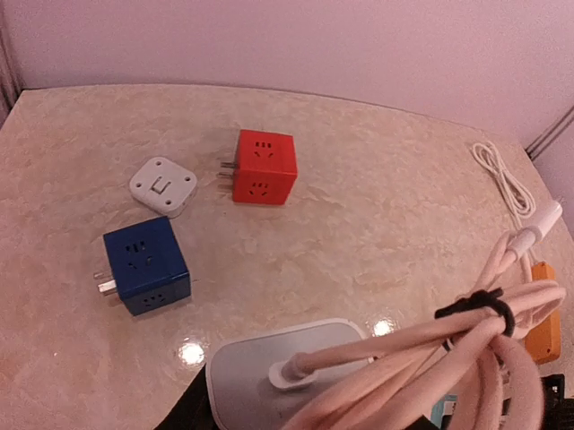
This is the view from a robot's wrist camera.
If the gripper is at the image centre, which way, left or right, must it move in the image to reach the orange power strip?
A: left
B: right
B
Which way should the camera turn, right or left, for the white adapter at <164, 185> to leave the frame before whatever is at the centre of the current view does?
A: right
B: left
A
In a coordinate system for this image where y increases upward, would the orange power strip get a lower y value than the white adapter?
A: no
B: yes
B
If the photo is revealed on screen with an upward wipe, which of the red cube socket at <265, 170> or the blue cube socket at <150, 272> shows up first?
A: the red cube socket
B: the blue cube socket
B
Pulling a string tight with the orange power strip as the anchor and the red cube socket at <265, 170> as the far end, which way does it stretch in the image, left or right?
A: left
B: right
A
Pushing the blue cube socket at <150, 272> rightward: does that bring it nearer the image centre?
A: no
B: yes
B
